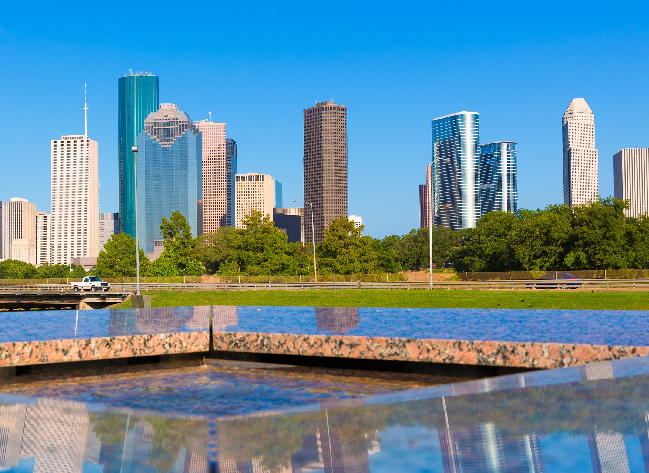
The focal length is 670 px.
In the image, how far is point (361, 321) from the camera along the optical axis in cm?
580

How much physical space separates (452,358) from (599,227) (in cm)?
6399

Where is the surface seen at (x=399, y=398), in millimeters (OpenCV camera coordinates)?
(292, 637, 2662)

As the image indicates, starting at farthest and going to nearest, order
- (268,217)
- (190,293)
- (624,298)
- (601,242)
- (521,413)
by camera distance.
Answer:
(268,217) → (601,242) → (190,293) → (624,298) → (521,413)

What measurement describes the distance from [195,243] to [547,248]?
37.1 m

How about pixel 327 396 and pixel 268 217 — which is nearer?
pixel 327 396

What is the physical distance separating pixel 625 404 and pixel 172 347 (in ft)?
11.9

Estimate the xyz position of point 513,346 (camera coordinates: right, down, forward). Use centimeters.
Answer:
(112, 66, 416)

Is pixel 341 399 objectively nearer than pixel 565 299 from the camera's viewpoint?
Yes

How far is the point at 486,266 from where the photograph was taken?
78.0m

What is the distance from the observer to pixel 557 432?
196cm

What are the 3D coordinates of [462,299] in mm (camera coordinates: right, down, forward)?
(6572, 3072, 33117)

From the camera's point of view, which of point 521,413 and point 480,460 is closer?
point 480,460

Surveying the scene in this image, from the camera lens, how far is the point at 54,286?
64.3m

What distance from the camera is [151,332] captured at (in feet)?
16.8

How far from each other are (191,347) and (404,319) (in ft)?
6.18

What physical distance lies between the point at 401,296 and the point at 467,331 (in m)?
29.7

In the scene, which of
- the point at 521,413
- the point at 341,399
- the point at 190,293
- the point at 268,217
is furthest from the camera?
the point at 268,217

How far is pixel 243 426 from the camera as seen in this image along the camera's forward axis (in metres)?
2.01

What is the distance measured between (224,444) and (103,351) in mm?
3324

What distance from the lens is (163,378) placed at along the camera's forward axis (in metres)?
4.93

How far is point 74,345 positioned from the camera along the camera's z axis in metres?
4.62

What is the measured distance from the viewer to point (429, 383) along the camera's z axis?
14.8 ft
